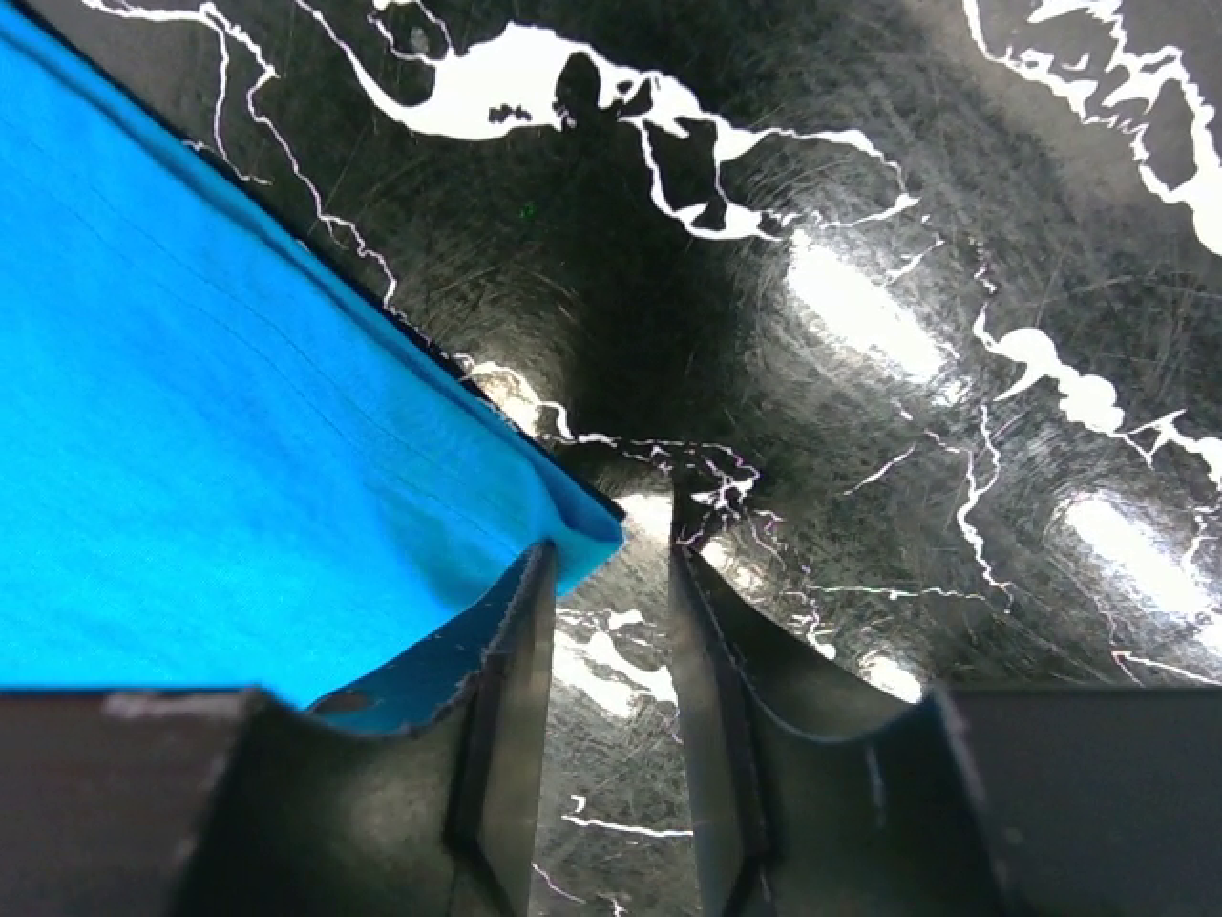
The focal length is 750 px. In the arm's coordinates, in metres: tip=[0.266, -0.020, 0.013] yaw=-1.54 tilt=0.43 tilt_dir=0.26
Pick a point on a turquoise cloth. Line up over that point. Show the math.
Turquoise cloth: at (256, 495)
Going straight down, the gripper lands at: (612, 550)
Offset right in the image ≈ -0.074 m
Offset up in the image ≈ 0.010 m
Image right, in the arm's axes = (cos(yaw), sin(yaw)) = (cos(-1.54), sin(-1.54)) = (0.031, -1.000)
Image up, in the arm's axes = (-sin(yaw), cos(yaw)) = (1.000, 0.031)
Move = offset right × image right + offset up × image up = -0.074 × (0.031, -1.000) + 0.010 × (1.000, 0.031) = (0.008, 0.074) m
Goal = tip + move = (0.266, -0.020) + (0.008, 0.074) = (0.274, 0.054) m
Length of the move = √(0.008² + 0.074²) = 0.074 m
Already lined up (within 0.02 m)? 0.074 ≥ 0.02, so no
